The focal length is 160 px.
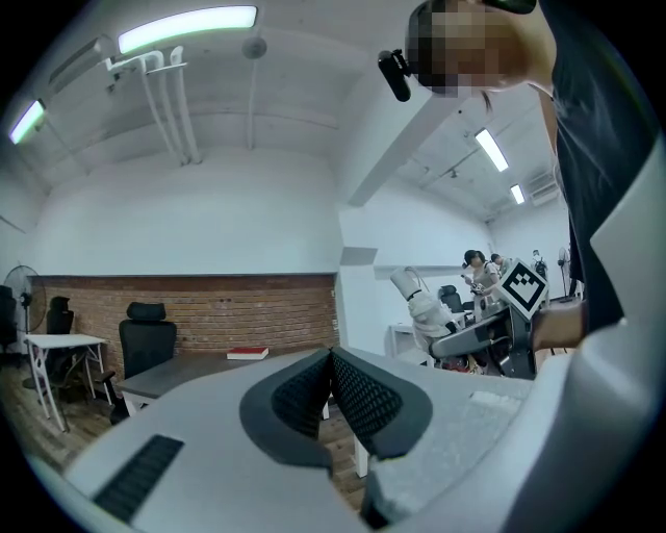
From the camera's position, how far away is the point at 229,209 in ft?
4.640

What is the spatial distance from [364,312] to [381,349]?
1.483 ft

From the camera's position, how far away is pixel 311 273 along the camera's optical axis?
61.80 inches

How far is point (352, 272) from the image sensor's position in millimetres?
1662

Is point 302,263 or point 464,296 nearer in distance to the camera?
point 302,263

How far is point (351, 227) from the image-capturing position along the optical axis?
5.294 ft

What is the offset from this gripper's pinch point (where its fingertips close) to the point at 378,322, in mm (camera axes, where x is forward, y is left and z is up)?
(1497, -475, -535)

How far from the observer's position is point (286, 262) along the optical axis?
1.493 metres

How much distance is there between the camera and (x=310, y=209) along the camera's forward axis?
1737 mm

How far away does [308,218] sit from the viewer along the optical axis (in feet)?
5.576

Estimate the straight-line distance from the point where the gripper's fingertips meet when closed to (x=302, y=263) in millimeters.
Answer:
1475

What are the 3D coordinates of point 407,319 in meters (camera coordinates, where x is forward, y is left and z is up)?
(1.996, -1.020, -0.711)

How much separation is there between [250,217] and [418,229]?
8.025ft

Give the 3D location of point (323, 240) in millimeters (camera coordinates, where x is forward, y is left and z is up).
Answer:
(1691, 110, 289)

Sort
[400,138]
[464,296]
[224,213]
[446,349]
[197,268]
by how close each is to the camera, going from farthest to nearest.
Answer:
1. [464,296]
2. [224,213]
3. [197,268]
4. [400,138]
5. [446,349]

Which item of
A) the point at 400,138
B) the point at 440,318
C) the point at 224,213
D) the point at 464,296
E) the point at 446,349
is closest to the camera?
the point at 446,349

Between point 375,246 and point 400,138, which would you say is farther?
point 375,246

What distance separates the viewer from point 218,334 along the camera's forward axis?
3.996ft

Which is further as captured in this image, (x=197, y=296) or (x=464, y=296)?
(x=464, y=296)

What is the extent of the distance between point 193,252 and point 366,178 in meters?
1.797

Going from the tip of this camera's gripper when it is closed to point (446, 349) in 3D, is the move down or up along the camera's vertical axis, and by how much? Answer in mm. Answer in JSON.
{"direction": "down", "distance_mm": 58}

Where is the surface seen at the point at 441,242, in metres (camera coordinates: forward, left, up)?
(2.555, -2.000, 0.471)

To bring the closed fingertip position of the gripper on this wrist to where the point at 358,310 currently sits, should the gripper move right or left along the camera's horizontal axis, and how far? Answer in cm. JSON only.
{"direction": "right", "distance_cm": 25.0}

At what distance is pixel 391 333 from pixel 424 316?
191.2cm

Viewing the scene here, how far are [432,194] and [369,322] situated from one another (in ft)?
10.331

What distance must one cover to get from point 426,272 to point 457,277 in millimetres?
1037

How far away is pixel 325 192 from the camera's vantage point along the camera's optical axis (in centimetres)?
188.7
